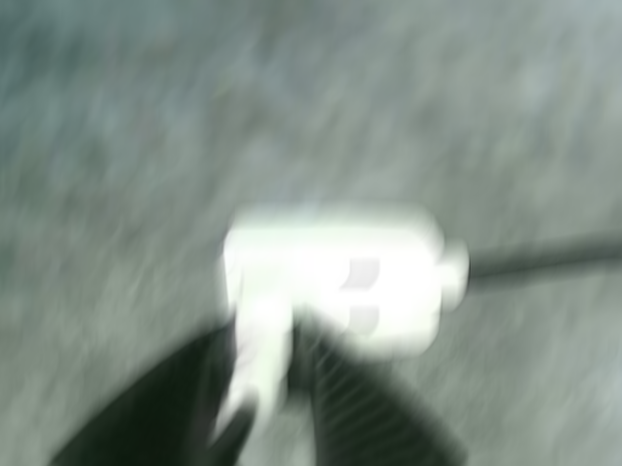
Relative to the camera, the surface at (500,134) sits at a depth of 0.127 m.
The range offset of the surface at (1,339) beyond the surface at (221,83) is 0.025 m.
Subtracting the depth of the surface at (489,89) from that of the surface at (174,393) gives -0.023 m.
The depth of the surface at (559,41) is 0.119 m.
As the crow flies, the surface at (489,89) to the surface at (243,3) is 0.056 m.
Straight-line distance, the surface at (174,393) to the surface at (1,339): 0.073 m.
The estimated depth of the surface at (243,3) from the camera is 0.114 m.
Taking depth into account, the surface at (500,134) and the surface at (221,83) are 0.064 m apart.
